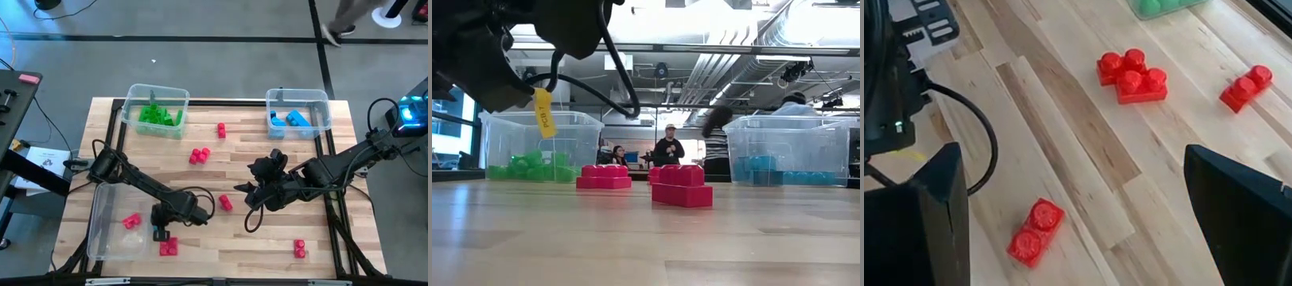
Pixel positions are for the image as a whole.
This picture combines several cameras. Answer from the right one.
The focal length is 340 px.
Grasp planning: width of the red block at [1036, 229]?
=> 1.3 inches
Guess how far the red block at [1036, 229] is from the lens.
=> 13.2 inches
